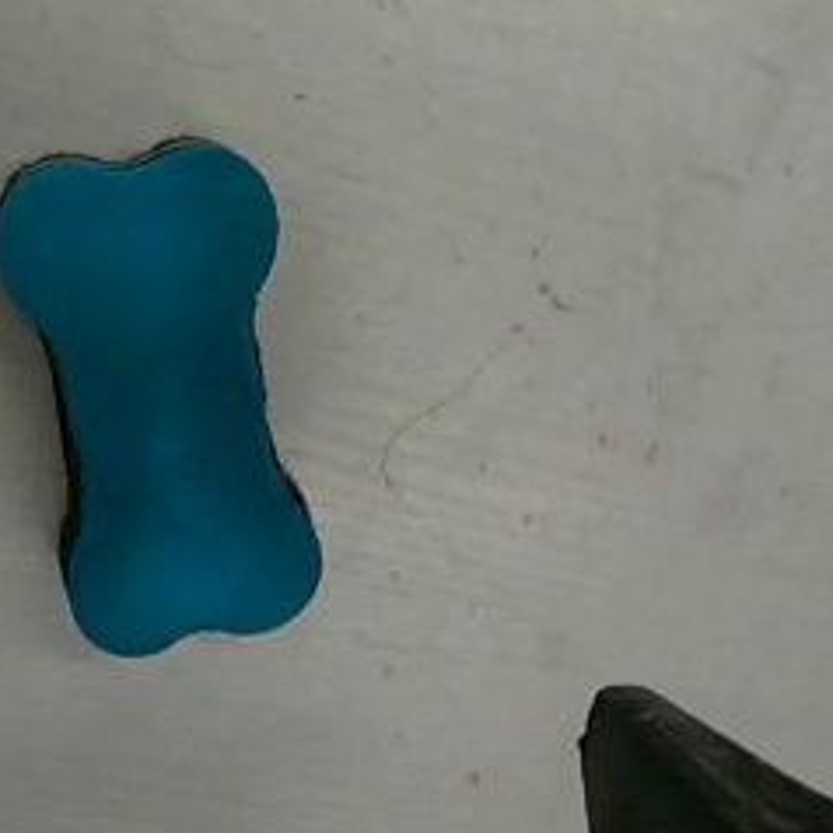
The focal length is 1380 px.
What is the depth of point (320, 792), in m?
0.247
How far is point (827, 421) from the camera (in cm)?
23.6
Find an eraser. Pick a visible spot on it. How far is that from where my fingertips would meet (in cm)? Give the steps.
Where the fingertips would meet: pixel (200, 710), depth ≈ 14.9 cm
Eraser: pixel (159, 397), depth ≈ 19.3 cm
Ahead = object depth - fingertip depth = 19.3 - 14.9 = 4.4 cm
Right of the fingertips ≈ -0.7 cm
Down from the fingertips ≈ -3.9 cm
Total distance = √(ahead² + right² + down²) = √(4.4² + (-0.7)² + (-3.9)²) = 5.9 cm
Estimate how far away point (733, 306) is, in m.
0.225
